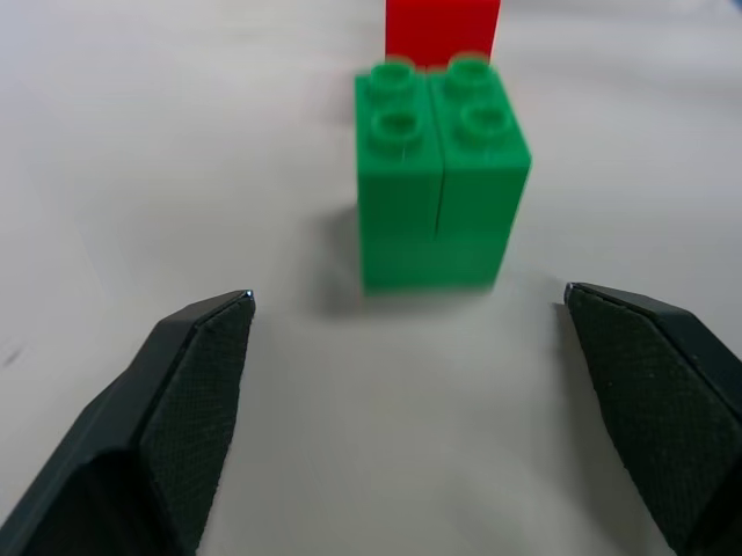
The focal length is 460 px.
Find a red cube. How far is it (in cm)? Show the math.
Position in the image: (442, 30)
Edge pixels: (385, 35), (494, 35)
Size in pixels = 494 - 385 = 109 px
Actual size ≈ 3.0 cm
Distance = focal length · actual size / size in pixels = 460 · 3.0 / 109 = 12.7 cm
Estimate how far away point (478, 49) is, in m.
0.128
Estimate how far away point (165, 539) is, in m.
0.061
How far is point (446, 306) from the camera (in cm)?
9.9
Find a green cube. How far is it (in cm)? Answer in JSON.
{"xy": [434, 197], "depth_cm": 8.1}
